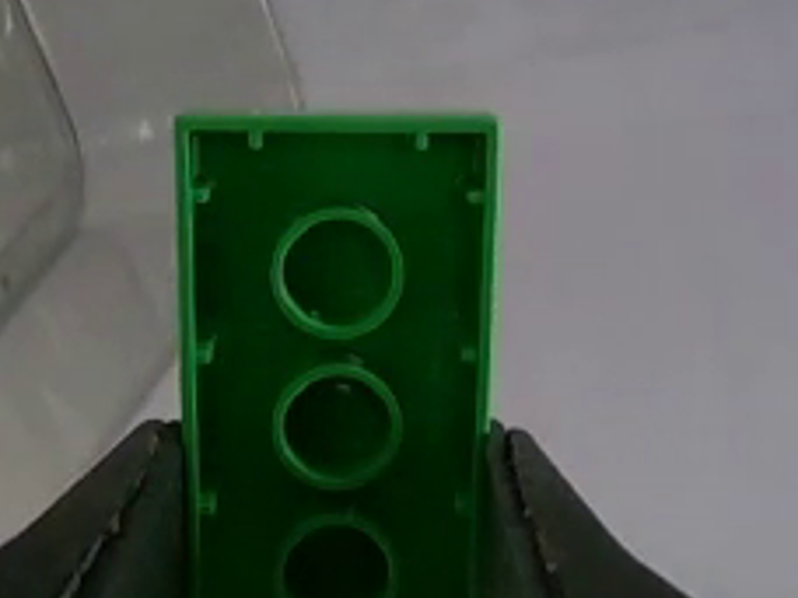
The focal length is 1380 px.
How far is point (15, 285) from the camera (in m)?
0.326
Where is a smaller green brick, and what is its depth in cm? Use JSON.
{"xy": [334, 229], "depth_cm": 14.0}
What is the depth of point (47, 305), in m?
0.321
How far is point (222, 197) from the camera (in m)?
0.138
